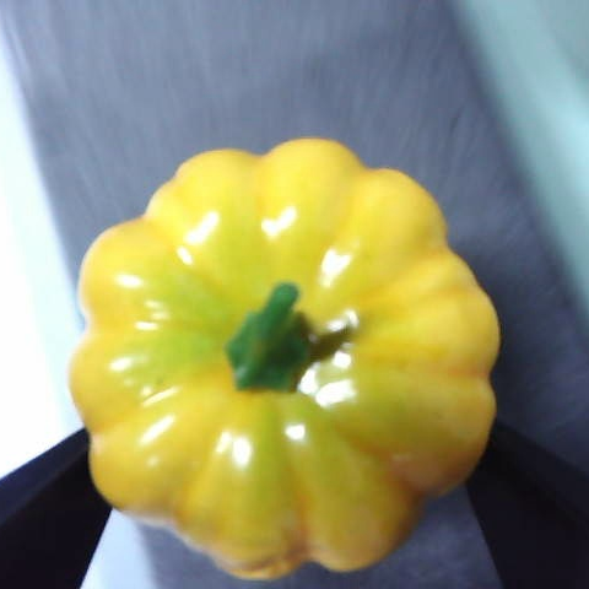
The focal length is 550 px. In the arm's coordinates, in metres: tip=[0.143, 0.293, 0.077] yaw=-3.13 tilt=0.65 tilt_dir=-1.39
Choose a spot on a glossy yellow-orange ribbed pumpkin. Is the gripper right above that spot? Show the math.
Glossy yellow-orange ribbed pumpkin: at (284, 356)
Spot straight below the gripper: (295, 425)
Error right in the image ≈ 0.002 m
Error up in the image ≈ 0.010 m
Image right, in the arm's axes = (cos(yaw), sin(yaw)) = (cos(-3.13), sin(-3.13)) = (-1.000, -0.012)
Image up, in the arm's axes = (-sin(yaw), cos(yaw)) = (0.012, -1.000)
Move = error right · image right + error up · image up = 0.002 · (-1.000, -0.012) + 0.010 · (0.012, -1.000) = (-0.002, -0.010) m
Target = tip + move = (0.143, 0.293) + (-0.002, -0.010) = (0.141, 0.283) m
Distance to move = √((-0.002)² + (-0.010)²) = 0.010 m
Lined up (within 0.02 m)? 0.010 < 0.02, so yes
